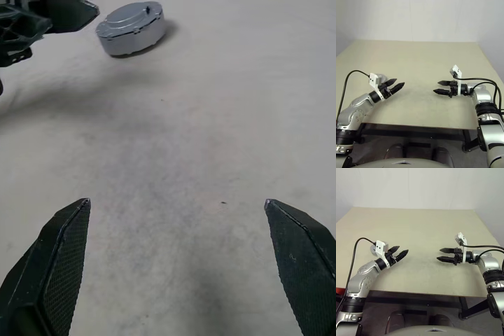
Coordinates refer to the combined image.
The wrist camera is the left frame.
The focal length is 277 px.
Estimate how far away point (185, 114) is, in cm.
21.7
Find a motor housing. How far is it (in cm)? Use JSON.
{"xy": [130, 30], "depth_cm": 30.2}
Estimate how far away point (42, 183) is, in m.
0.217
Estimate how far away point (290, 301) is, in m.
0.081
